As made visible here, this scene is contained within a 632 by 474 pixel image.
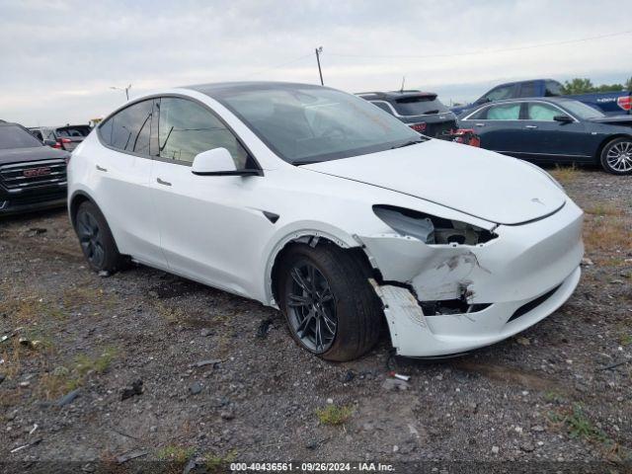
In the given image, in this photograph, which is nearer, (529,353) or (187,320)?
(529,353)

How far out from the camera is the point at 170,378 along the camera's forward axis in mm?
3270

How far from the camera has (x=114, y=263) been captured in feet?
16.5

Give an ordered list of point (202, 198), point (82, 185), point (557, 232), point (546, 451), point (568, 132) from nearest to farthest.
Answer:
point (546, 451)
point (557, 232)
point (202, 198)
point (82, 185)
point (568, 132)

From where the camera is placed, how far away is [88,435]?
9.15 feet

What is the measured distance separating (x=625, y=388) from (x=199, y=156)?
8.83 feet

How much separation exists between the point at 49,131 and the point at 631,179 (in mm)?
14991

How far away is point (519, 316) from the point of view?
2.92 metres

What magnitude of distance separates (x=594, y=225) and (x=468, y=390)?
3797mm

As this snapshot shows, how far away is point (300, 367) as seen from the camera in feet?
10.7

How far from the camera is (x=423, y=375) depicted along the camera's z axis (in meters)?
3.06

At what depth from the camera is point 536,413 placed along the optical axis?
266cm

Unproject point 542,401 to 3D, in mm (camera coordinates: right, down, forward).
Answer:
(1143, 829, 2746)

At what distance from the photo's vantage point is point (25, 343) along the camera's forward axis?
3.82m

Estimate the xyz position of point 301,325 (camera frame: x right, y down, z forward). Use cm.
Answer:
(-9, 54, 335)

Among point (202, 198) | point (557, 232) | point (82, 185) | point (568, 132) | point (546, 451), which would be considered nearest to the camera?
point (546, 451)

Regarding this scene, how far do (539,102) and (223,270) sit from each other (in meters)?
8.21

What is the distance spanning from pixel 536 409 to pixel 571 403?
7.2 inches

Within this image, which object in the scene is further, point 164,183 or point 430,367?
point 164,183

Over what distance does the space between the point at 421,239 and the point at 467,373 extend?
0.86 m

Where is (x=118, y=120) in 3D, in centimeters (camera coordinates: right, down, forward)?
(-180, -105, 494)

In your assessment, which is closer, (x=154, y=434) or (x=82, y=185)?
(x=154, y=434)

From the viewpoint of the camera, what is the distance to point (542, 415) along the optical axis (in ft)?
8.66
